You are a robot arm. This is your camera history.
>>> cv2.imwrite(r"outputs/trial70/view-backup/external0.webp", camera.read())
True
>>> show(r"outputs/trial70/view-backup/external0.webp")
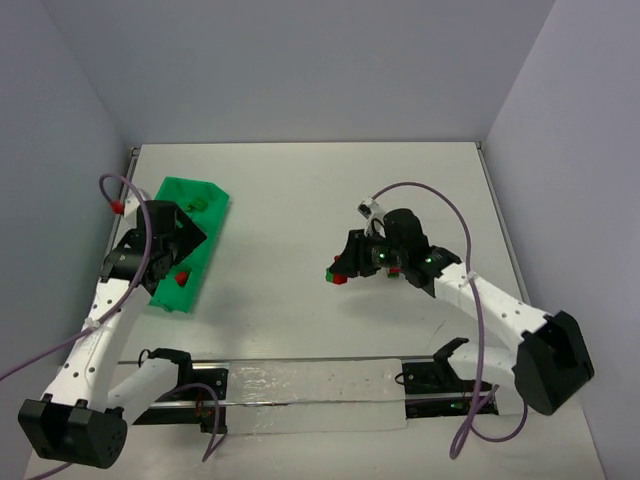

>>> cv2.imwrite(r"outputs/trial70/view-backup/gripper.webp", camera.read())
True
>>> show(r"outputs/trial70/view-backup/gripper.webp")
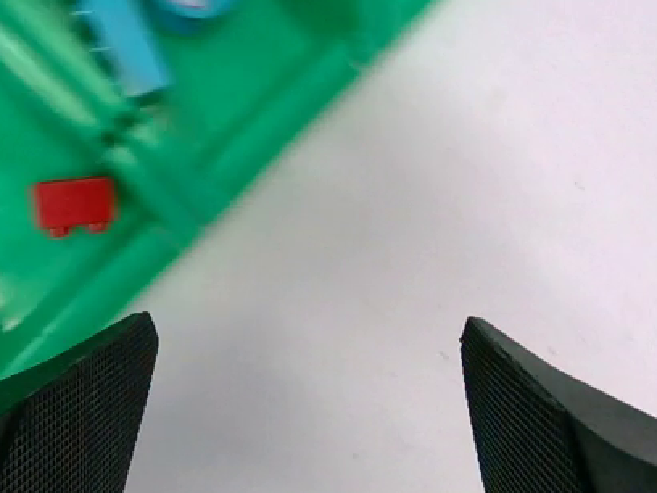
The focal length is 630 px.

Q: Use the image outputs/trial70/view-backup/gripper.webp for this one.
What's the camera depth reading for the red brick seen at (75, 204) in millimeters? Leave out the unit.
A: 262
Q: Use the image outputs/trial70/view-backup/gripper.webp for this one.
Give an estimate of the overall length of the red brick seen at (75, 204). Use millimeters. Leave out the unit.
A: 32
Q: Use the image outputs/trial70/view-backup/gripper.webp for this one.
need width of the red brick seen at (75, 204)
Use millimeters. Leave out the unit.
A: 20
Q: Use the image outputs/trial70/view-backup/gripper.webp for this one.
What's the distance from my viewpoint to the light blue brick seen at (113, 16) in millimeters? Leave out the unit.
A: 259
